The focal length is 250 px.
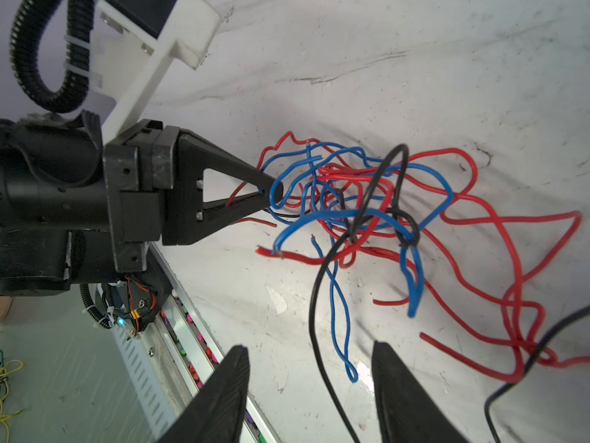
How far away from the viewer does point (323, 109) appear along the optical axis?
24.6 centimetres

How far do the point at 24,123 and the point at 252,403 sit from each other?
0.25 m

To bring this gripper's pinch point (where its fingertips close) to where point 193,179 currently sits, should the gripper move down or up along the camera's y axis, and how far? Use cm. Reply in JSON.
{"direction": "up", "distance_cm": 7.3}

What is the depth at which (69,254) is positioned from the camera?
0.920 ft

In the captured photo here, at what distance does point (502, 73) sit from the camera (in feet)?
0.57

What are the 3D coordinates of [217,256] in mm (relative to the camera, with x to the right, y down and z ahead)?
(-86, 36, 286)

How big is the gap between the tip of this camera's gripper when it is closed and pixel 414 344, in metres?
0.12

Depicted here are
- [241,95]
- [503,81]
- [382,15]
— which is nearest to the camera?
[503,81]

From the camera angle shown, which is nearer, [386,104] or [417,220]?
[417,220]

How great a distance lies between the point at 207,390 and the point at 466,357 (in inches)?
6.62

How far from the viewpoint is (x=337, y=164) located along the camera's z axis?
0.23 meters

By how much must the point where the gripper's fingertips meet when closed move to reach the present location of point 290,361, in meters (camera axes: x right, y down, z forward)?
(-0.007, 0.067, 0.127)

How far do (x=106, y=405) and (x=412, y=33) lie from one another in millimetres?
530

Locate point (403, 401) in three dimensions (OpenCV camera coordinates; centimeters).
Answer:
(2.9, 4.5, 6.6)

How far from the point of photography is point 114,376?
1.129 feet

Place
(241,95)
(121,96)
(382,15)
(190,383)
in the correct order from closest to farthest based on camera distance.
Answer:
(121,96) → (382,15) → (190,383) → (241,95)

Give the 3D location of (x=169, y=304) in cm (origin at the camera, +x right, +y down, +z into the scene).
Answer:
(-15.3, 9.4, 31.7)

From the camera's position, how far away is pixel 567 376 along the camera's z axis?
0.447ft

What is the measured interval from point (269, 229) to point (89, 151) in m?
0.15

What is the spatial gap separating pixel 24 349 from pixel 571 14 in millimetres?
831

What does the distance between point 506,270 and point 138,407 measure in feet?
1.31

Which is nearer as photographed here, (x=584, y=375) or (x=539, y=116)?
(x=584, y=375)

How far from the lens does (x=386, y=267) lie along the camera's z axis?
0.637 feet

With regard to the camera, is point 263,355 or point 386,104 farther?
point 263,355

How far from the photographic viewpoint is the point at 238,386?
8.7cm

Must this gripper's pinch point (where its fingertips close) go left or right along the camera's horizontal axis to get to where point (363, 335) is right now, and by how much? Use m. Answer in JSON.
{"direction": "right", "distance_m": 0.050}

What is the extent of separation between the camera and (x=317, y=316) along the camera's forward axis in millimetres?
216
